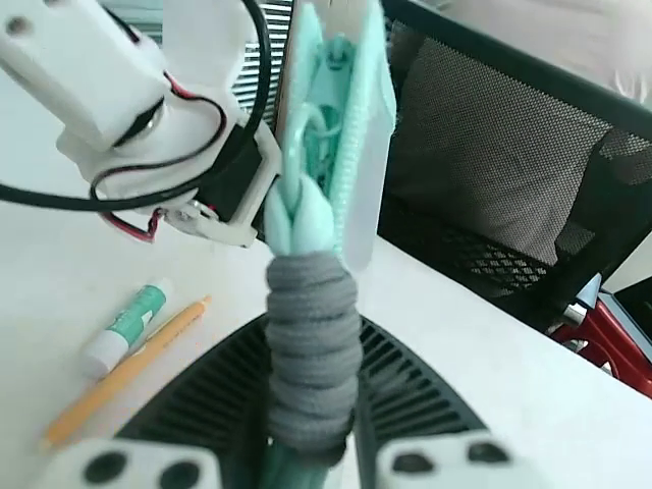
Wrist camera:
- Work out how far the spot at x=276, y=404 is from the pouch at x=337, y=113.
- Close to 0.067 metres.
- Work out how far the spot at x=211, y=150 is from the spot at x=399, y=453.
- Close to 0.177 metres.
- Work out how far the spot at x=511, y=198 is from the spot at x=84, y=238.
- Close to 0.576 metres.
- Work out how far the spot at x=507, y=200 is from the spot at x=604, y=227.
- Close to 0.135 metres.
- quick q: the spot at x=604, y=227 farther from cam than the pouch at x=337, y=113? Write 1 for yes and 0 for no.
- 1
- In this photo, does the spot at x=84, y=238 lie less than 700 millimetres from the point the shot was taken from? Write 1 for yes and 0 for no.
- 1
